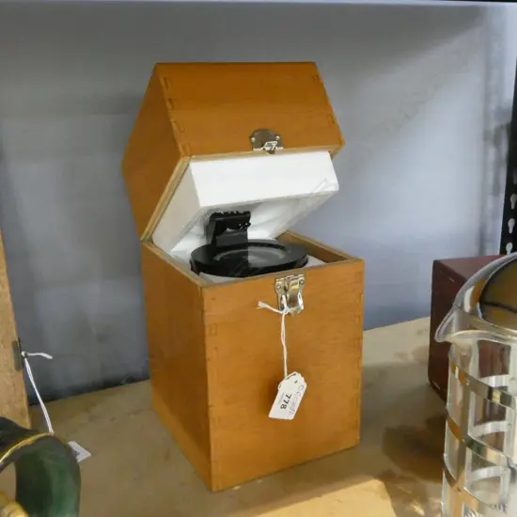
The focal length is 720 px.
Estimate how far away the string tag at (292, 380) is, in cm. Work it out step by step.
Opposite edges: (277, 308), (289, 420)
Physical size ≈ 10.7 cm
Size in pixels = √((289 - 277)² + (420 - 308)²) = 113 px
Depth = focal length · physical size / size in pixels = 720 · 10.7 / 113 = 68.2 cm
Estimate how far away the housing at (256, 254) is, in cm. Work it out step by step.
Opposite edges: (190, 255), (307, 255)
Physical size ≈ 12.2 cm
Size in pixels = 307 - 190 = 117 px
Depth = focal length · physical size / size in pixels = 720 · 12.2 / 117 = 75.1 cm
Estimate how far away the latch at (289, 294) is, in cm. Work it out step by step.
Opposite edges: (291, 275), (291, 314)
Physical size ≈ 3.7 cm
Size in pixels = 314 - 275 = 39 px
Depth = focal length · physical size / size in pixels = 720 · 3.7 / 39 = 68.3 cm
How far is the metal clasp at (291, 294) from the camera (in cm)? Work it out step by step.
Opposite edges: (291, 275), (291, 314)
Physical size ≈ 3.7 cm
Size in pixels = 314 - 275 = 39 px
Depth = focal length · physical size / size in pixels = 720 · 3.7 / 39 = 68.3 cm
